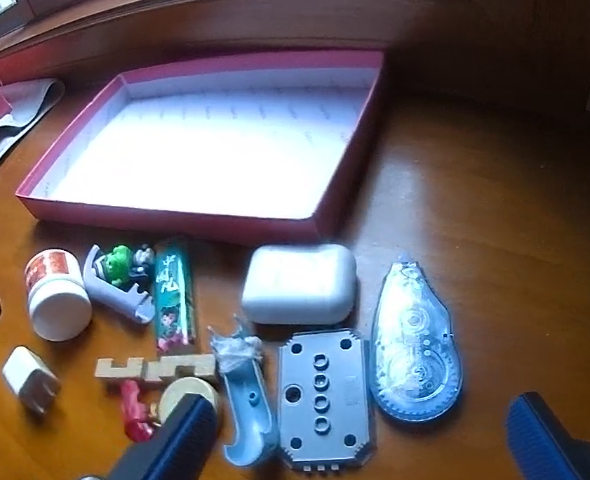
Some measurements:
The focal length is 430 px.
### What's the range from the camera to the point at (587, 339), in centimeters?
16.6 centimeters.

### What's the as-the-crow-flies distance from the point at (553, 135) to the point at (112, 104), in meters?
0.397 meters.

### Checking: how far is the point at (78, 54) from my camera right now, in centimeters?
45.3 centimeters.

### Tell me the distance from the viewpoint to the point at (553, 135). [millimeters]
251 millimeters.

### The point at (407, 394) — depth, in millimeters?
167 millimeters.

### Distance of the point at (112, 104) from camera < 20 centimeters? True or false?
False.

